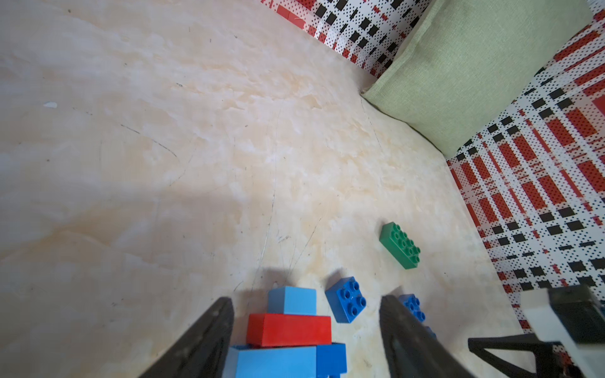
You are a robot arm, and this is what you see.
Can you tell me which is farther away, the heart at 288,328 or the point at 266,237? Looks like the point at 266,237.
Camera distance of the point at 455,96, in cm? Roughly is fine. It's roughly 47 cm from the lens.
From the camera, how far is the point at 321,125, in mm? It's roughly 349 mm from the lens.
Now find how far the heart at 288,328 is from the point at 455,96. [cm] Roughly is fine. My estimate is 54 cm.
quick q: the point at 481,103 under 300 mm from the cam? nope
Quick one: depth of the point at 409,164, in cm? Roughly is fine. It's 49 cm away.
